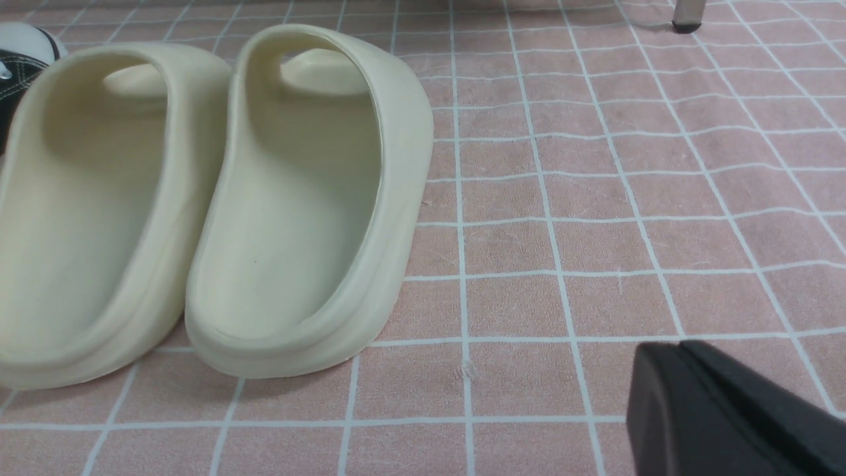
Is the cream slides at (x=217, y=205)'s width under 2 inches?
no
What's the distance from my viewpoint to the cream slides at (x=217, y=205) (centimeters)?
28.8 centimeters from the camera.
